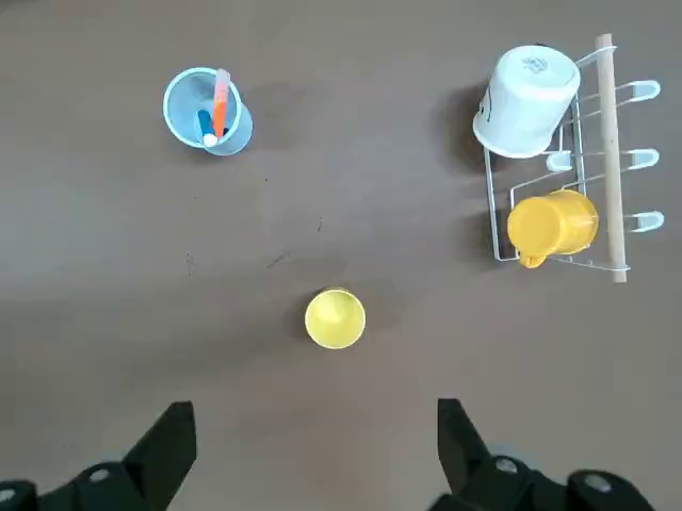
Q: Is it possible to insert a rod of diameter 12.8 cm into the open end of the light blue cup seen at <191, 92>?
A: No
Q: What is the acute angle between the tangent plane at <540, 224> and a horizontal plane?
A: Roughly 54 deg
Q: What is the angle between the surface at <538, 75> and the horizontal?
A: Roughly 33 deg
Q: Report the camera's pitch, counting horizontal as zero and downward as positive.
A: Roughly 84 deg
